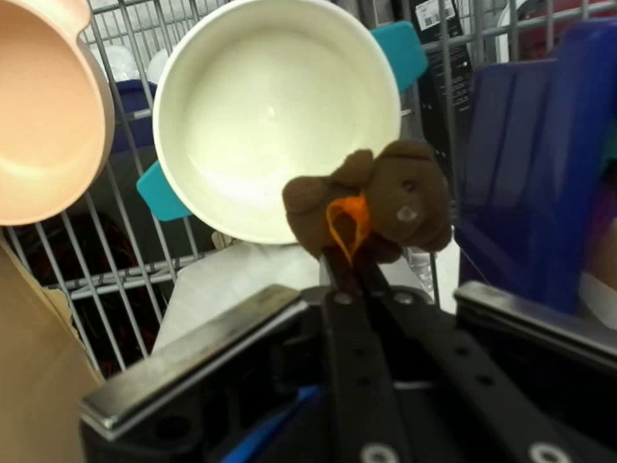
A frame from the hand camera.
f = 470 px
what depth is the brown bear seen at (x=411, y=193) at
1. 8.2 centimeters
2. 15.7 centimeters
2
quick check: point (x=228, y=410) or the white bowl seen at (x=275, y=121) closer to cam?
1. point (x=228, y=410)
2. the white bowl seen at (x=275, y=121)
1
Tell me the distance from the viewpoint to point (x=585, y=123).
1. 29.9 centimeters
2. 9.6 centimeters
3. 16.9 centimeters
3
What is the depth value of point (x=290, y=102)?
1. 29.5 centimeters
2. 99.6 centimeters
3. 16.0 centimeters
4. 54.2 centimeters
1
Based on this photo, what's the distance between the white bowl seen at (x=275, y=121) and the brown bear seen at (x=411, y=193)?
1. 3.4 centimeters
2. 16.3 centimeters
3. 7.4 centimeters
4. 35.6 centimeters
2
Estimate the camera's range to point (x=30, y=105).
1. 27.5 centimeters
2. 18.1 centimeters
1
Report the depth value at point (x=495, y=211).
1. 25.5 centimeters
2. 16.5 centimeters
1
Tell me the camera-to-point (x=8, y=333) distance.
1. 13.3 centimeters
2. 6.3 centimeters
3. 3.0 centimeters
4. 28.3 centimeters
4
